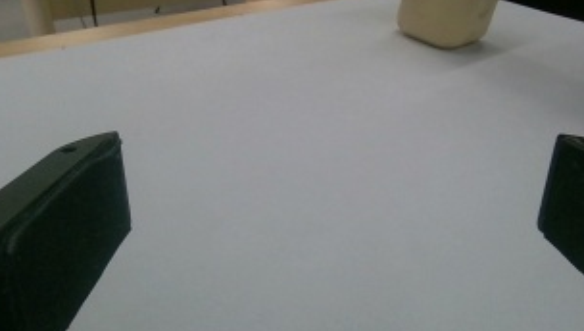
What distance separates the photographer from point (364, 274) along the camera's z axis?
203 mm

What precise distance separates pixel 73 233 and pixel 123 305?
0.402ft

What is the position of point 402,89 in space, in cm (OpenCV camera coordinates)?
(9.6, -6.7, 36.2)

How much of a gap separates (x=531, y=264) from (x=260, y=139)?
0.17 metres

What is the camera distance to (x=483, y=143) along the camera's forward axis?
0.989ft

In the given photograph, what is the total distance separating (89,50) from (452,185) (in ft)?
1.11

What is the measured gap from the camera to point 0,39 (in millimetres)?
2038

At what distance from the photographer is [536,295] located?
20.0cm

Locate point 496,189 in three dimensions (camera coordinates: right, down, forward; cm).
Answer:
(12.7, 1.5, 26.0)

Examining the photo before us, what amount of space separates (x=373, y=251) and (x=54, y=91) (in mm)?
268

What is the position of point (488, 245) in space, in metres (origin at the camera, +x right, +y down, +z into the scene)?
(0.104, 0.042, 0.223)

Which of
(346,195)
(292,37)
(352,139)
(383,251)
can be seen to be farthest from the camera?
(292,37)

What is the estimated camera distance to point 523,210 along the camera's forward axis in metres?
0.25

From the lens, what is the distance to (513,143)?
0.30m

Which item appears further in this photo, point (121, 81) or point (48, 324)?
point (121, 81)

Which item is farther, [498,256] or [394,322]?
[498,256]

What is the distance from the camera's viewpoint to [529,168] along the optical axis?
11.05 inches

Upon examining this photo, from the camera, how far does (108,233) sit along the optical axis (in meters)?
0.08

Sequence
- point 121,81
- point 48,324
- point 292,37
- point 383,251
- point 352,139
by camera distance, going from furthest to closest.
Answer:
point 292,37, point 121,81, point 352,139, point 383,251, point 48,324

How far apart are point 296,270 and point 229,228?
4.3 cm

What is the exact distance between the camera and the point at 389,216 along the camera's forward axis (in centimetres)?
23.5

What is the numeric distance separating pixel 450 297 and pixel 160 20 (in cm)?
46.4

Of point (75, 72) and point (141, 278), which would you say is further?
point (75, 72)
